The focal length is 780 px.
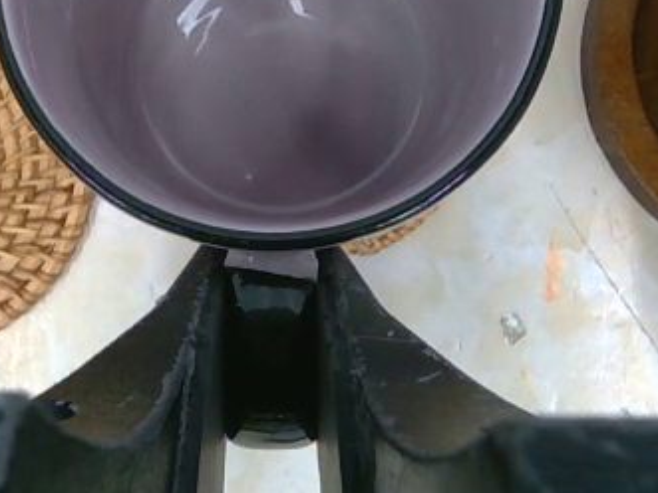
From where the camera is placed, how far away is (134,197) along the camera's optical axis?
0.103 metres

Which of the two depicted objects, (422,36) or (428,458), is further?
(422,36)

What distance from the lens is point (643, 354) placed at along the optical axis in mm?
209

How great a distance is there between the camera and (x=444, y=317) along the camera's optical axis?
0.209 metres

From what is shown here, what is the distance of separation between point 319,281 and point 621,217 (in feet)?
0.381

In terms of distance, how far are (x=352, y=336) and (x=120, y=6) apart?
79mm

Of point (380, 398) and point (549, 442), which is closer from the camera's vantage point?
point (549, 442)

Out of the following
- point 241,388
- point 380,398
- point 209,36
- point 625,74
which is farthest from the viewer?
point 625,74

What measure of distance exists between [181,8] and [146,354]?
3.32 inches

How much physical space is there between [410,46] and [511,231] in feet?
0.242

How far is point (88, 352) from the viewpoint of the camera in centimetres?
20.9

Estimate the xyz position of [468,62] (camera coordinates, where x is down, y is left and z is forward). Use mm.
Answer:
(-31, -24, 132)

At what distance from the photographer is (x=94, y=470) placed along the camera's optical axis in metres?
0.045

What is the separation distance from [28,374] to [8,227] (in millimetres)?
40

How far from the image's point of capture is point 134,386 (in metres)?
0.082

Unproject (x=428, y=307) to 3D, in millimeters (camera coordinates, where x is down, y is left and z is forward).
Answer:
(15, -26, 209)

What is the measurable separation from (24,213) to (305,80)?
0.094m

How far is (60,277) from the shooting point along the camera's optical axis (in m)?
0.208

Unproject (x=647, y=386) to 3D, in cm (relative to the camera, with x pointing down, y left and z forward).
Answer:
(3.5, -8.1, 20.9)

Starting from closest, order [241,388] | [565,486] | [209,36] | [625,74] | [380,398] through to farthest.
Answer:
[565,486] → [380,398] → [241,388] → [209,36] → [625,74]

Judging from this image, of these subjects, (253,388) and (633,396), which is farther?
(633,396)

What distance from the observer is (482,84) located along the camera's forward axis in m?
0.123

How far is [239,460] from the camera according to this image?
0.209 metres
